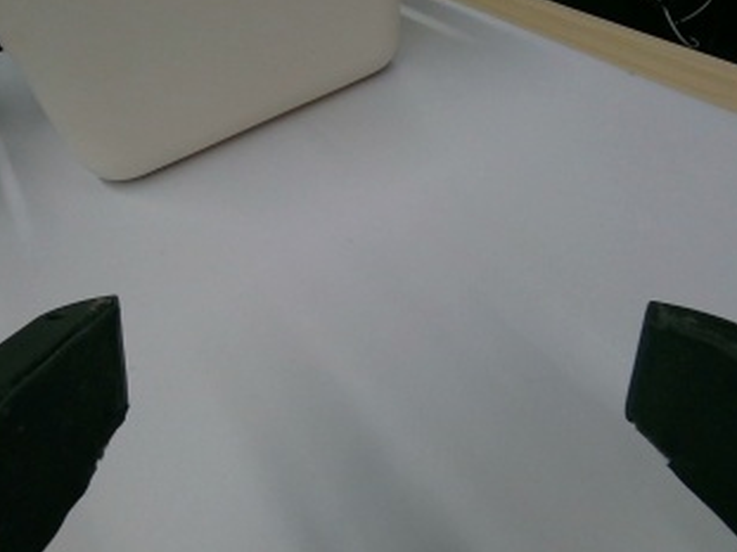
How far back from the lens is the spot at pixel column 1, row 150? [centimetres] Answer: 35.1 centimetres
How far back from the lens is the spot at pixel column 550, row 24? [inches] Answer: 18.8 inches
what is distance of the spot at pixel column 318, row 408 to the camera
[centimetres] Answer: 21.2 centimetres
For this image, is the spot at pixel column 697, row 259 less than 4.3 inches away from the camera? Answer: no
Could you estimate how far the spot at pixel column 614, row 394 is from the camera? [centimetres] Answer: 21.1 centimetres
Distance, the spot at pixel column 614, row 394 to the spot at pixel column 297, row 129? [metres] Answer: 0.246 metres
